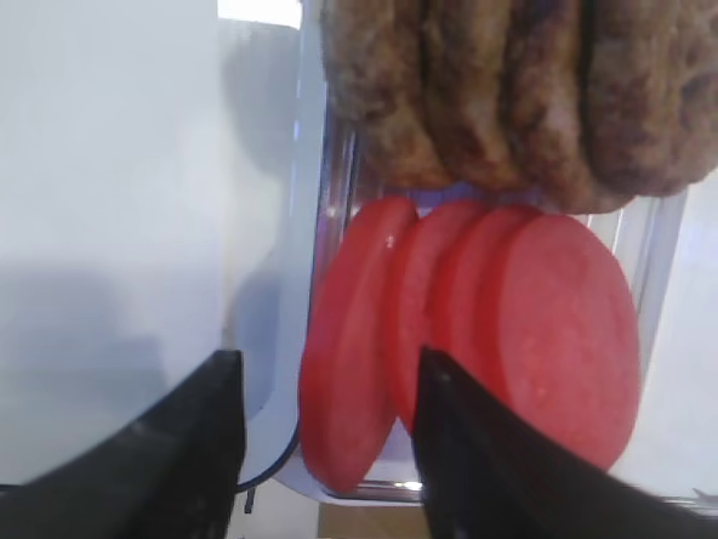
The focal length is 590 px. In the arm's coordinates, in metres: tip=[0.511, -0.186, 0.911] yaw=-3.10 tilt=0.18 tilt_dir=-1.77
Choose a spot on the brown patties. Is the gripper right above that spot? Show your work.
Brown patties: at (495, 85)
Going straight down, the gripper lands at: (328, 372)
Gap right in the image: about 0.040 m
Gap up in the image: about 0.064 m
Image right, in the arm's axes = (cos(yaw), sin(yaw)) = (cos(-3.10), sin(-3.10)) = (-0.999, -0.042)
Image up, in the arm's axes = (-sin(yaw), cos(yaw)) = (0.042, -0.999)
Move = gap right * image right + gap up * image up = 0.040 * (-0.999, -0.042) + 0.064 * (0.042, -0.999) = (-0.037, -0.066) m
New position = tip + move = (0.511, -0.186) + (-0.037, -0.066) = (0.474, -0.252) m
Distance to move = sqrt((-0.037)^2 + (-0.066)^2) = 0.076 m
Lined up (within 0.02 m)? 0.076 >= 0.02, so no
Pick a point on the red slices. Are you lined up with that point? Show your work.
Red slices: at (476, 333)
Going straight down, the gripper lands at: (328, 372)
Gap right in the image: about 0.041 m
Gap up in the image: about 0.001 m
Image right, in the arm's axes = (cos(yaw), sin(yaw)) = (cos(-3.10), sin(-3.10)) = (-0.999, -0.042)
Image up, in the arm's axes = (-sin(yaw), cos(yaw)) = (0.042, -0.999)
Move = gap right * image right + gap up * image up = 0.041 * (-0.999, -0.042) + 0.001 * (0.042, -0.999) = (-0.041, -0.003) m
New position = tip + move = (0.511, -0.186) + (-0.041, -0.003) = (0.470, -0.189) m
Distance to move = sqrt((-0.041)^2 + (-0.003)^2) = 0.041 m
Lined up (within 0.02 m)? 0.041 >= 0.02, so no
